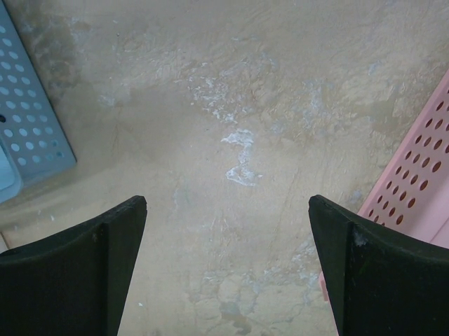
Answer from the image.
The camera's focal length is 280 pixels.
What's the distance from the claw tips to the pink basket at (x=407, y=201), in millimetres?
Approximately 146 mm.
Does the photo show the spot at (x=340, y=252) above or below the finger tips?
In the photo, the spot at (x=340, y=252) is below the finger tips.
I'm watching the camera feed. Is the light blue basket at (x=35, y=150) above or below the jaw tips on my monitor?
The light blue basket at (x=35, y=150) appears above the jaw tips in the photo.
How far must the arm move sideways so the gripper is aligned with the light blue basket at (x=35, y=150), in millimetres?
Close to 199 mm to the left.
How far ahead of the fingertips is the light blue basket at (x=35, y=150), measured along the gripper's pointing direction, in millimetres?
112 mm forward.
